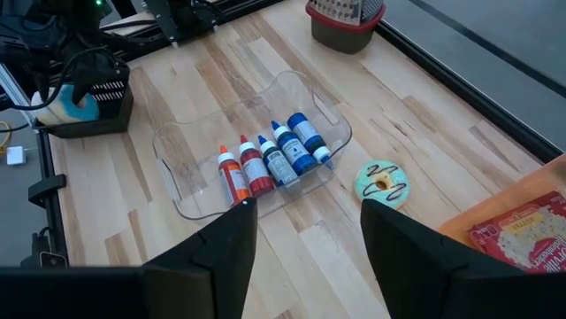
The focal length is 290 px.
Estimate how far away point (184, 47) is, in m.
0.686
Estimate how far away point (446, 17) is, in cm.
230.3
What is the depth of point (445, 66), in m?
0.581
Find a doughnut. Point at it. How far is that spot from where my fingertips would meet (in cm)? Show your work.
Where the fingertips would meet: at (311, 209), depth: about 10.9 cm
Doughnut: at (382, 185), depth: about 44.4 cm
Forward = object depth - fingertip depth = 44.4 - 10.9 = 33.5 cm
Right of the fingertips: about 14.2 cm
Down from the fingertips: about 2.0 cm
Distance = sqrt(forward^2 + right^2 + down^2) = sqrt(33.5^2 + 14.2^2 + 2.0^2) = 36.4 cm
